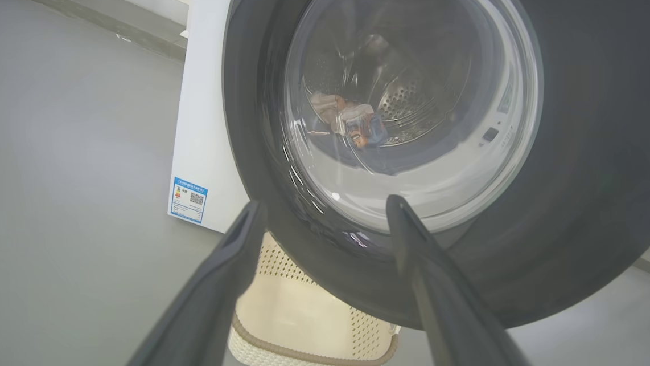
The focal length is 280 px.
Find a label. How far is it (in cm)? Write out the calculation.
Pixel: (189, 194)
Endpoints: (172, 197), (204, 203)
Size in pixels = sqrt((204 - 172)**2 + (203 - 197)**2) = 33 px
True size ~ 7.4 cm
Depth = focal length * true size / size in pixels = 280 * 7.4 / 33 = 62.8 cm
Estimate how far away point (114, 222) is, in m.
0.541
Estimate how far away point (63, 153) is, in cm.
58.9
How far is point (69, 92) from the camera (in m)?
0.720
